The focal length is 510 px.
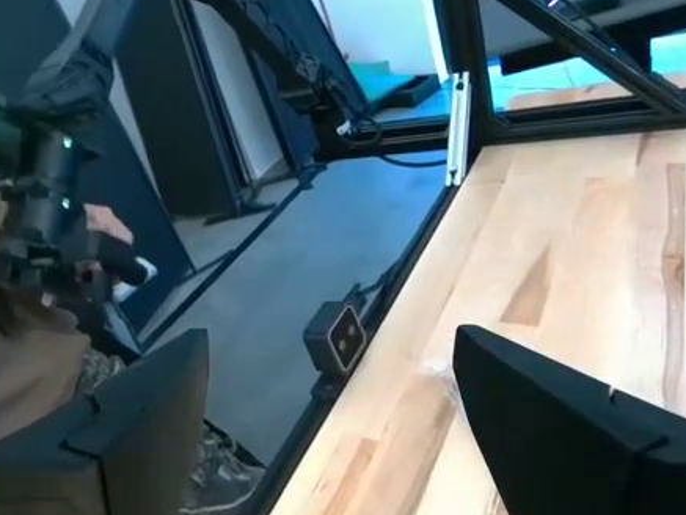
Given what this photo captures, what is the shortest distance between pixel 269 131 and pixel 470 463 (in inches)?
114.18

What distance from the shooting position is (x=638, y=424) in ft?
0.221

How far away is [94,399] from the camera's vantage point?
0.068 metres

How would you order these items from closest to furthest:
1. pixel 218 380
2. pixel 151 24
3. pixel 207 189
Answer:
pixel 218 380, pixel 151 24, pixel 207 189

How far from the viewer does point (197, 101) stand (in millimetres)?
2626

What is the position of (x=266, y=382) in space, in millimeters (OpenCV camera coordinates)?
(-260, 416, 1676)

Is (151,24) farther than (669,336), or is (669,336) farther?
(151,24)

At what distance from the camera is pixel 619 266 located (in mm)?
461

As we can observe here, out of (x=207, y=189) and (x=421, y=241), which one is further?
(x=207, y=189)

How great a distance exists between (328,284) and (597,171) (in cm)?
150.4

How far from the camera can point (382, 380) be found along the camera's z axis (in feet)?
1.380

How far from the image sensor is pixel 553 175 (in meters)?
0.616

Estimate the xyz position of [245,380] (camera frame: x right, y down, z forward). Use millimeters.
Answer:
(-334, 419, 1701)

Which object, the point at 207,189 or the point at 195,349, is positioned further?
the point at 207,189

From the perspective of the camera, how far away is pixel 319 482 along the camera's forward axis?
355 millimetres

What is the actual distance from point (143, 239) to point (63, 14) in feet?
3.188

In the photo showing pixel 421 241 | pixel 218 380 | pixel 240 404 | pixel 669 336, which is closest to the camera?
pixel 669 336

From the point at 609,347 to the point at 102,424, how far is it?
0.400 m

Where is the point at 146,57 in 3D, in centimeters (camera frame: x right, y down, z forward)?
(-102.6, -104.6, 254.8)

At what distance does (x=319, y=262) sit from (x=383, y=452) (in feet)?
6.097

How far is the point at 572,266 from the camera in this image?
47.7 centimetres

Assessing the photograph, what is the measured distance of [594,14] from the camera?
85.3 centimetres

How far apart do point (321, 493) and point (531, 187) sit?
42.4 centimetres
